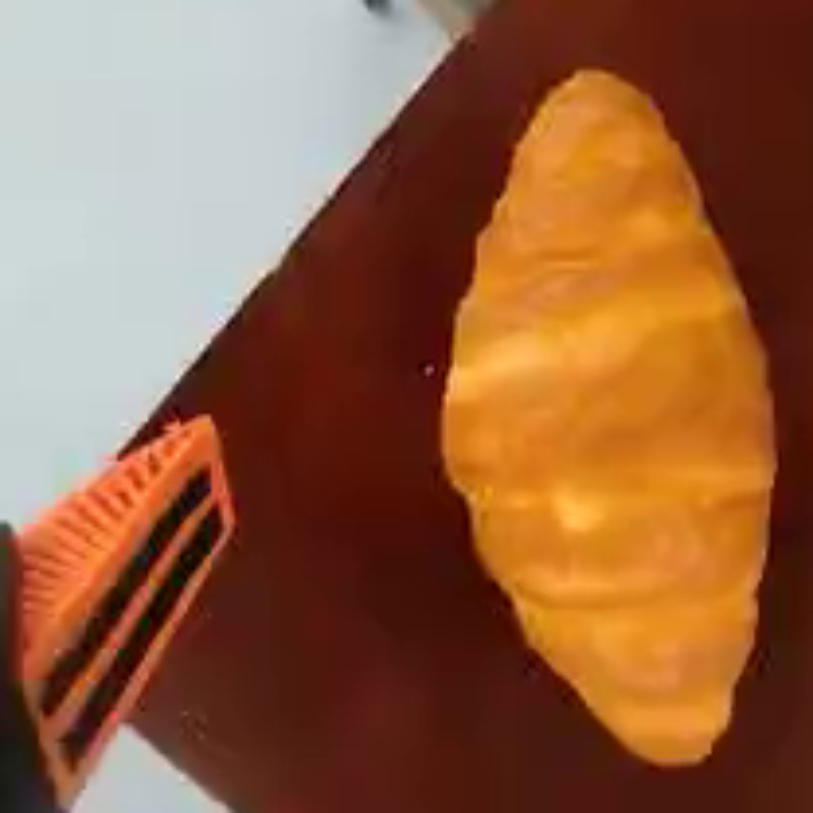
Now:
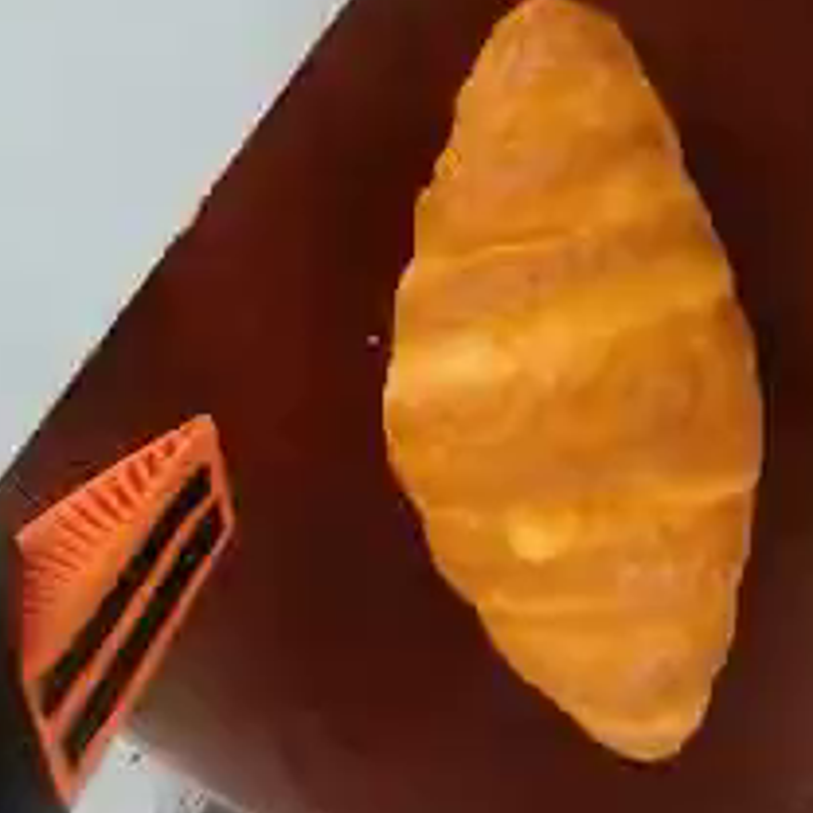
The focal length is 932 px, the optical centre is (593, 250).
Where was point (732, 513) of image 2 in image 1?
[753, 510]
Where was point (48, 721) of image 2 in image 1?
on the gripper
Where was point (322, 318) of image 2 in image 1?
[385, 351]
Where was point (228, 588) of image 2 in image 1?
[282, 605]
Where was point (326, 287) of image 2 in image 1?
[390, 323]
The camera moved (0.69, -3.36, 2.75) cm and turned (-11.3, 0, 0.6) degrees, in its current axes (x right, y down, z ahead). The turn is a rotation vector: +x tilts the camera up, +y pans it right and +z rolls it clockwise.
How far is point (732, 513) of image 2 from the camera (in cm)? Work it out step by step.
In image 1: (753, 510)
Lens distortion: small
With the camera's turn undone = (753, 510) rotated by (11.3, 0, -0.6) degrees = (749, 318)
Parallax in y = 318 - 513 = -195 px
Pixels from centre = 318 - 250 = 68 px
Depth = (focal length * move down - pixels from centre * move ahead) / parallax = (932 * (-3.36) - 68 * 2.75) / (-195) = (-3131.52 - 187) / (-195) = -3318.52 / (-195) = 17.0 cm
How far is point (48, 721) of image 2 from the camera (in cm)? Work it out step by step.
In image 1: it moves with the camera, so can't triangulate
Depth ≈ 12.2 cm
